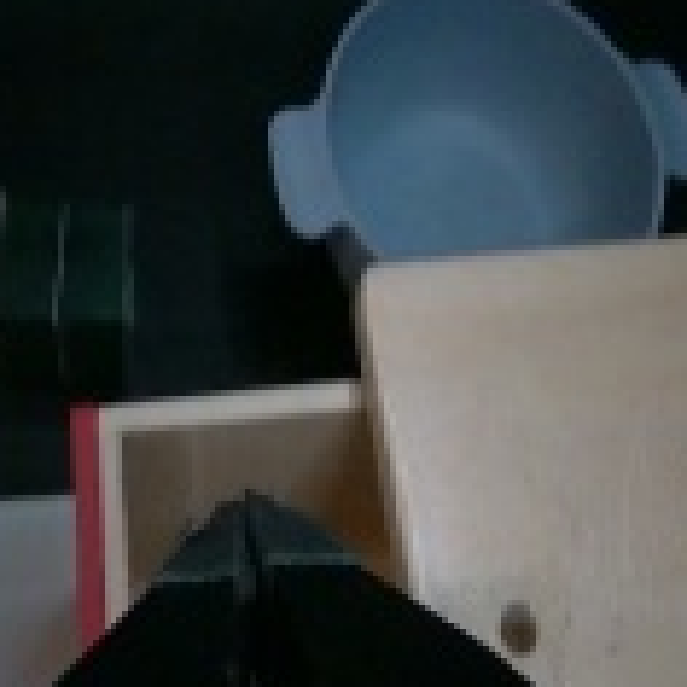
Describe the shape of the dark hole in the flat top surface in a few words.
round, slightly oval
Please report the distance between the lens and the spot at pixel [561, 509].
Estimated at 21.5 centimetres.
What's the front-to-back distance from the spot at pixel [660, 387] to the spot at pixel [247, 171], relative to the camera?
Depth difference is 13.7 centimetres.
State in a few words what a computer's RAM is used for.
short-term working memory
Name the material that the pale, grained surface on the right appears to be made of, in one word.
wood
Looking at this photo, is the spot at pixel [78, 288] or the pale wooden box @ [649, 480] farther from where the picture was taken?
The spot at pixel [78, 288] lies farther out.
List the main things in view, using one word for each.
pot, box, drawer, gripper
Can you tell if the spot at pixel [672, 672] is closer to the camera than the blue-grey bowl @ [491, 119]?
yes
